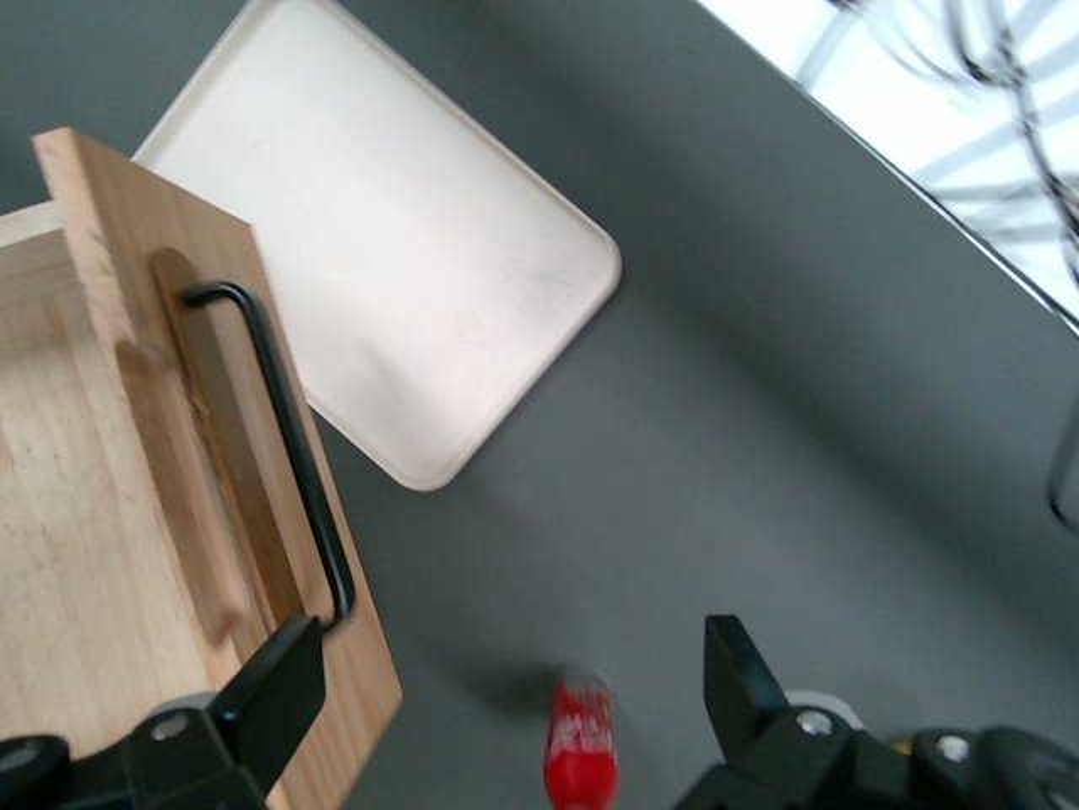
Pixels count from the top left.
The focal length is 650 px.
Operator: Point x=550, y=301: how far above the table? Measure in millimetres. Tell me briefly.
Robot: Its height is 0 mm.
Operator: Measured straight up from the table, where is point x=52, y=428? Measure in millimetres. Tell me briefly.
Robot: Its height is 253 mm.
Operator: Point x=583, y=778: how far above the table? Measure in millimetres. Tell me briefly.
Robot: Its height is 132 mm.
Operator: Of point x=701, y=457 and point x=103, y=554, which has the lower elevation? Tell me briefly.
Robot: Point x=701, y=457 is lower.
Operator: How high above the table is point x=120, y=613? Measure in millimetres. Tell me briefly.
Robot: It's 258 mm up.
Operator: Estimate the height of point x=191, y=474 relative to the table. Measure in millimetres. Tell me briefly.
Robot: It's 327 mm up.
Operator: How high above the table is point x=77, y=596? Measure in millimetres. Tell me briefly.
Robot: It's 257 mm up.
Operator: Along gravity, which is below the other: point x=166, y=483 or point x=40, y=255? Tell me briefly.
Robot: Point x=40, y=255 is lower.
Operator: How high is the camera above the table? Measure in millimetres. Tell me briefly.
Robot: The camera is at 547 mm.
